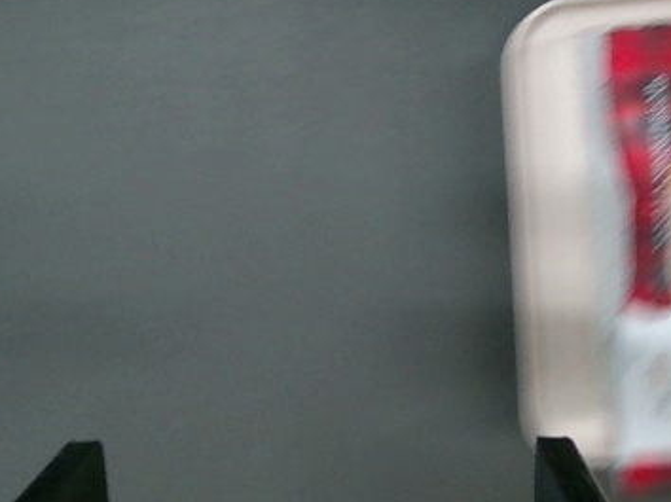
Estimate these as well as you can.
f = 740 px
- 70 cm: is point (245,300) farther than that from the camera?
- No
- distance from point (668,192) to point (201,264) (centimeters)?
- About 26.2 cm
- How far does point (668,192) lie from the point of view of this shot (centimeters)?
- About 32.7 cm
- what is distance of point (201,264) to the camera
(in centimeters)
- About 44.6 cm
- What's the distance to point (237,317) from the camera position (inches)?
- About 17.7 in
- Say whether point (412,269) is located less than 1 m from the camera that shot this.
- Yes
